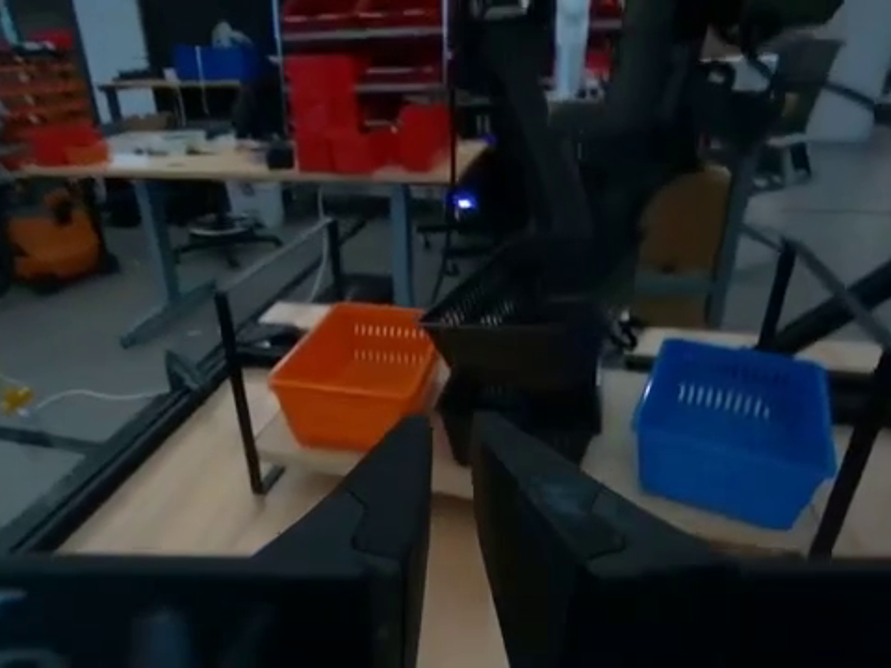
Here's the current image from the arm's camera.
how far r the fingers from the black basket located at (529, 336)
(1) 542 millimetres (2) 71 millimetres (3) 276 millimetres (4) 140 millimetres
(3)
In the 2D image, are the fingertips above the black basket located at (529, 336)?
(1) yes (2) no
(2)
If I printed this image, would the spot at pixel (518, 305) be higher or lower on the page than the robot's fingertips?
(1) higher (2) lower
(1)
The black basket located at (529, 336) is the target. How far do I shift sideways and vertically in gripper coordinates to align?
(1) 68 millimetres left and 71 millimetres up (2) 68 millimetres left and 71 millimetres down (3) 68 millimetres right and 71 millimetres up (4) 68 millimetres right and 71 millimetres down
(4)
